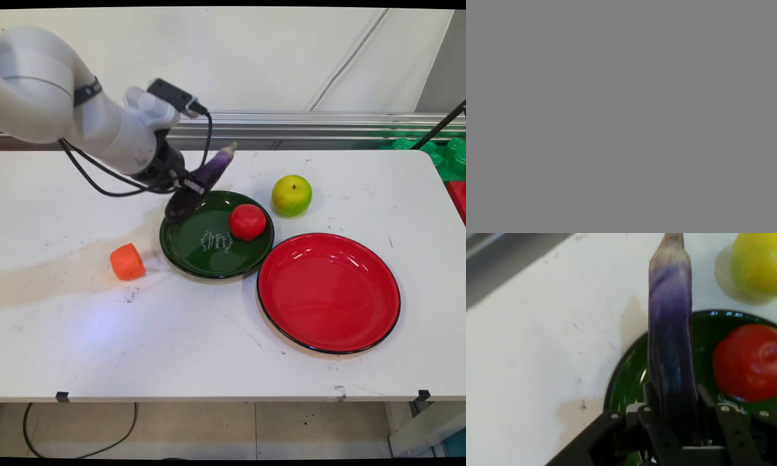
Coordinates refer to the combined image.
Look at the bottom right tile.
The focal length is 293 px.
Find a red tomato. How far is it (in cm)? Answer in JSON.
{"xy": [745, 361], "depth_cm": 25.5}
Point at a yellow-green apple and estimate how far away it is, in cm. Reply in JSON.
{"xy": [755, 261], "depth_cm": 28.7}
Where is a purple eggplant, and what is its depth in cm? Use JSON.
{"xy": [670, 344], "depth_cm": 15.1}
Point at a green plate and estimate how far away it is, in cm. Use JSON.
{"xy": [626, 378], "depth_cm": 29.1}
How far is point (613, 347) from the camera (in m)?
0.331
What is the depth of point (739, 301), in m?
0.340
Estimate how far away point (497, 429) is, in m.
0.309
